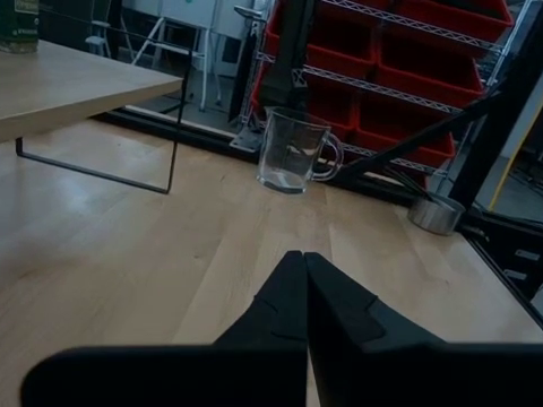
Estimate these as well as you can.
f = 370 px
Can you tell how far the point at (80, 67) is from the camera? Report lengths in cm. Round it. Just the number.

34

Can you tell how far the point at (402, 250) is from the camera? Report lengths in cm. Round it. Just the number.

51

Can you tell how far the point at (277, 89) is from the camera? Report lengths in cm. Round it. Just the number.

62

